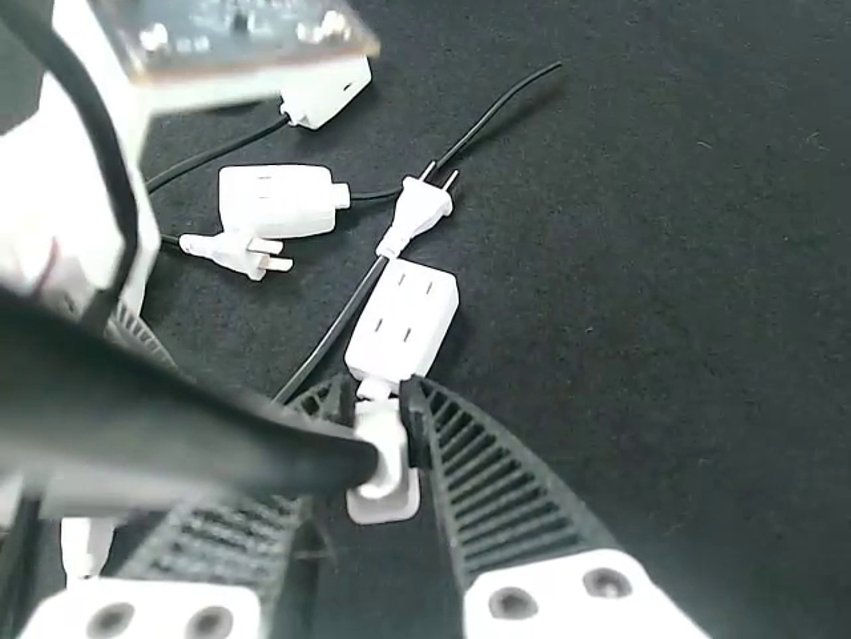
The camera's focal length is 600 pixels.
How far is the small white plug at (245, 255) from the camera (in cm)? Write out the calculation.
Real span ~ 5.3 cm
Edges: (179, 239), (292, 267)
Span in the image = sqrt((292 - 179)**2 + (267 - 239)**2) = 116 px
Depth = focal length * real span / span in the image = 600 * 5.3 / 116 = 27.4 cm
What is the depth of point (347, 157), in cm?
29.9
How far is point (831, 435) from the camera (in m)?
0.210
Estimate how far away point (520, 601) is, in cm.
7.8
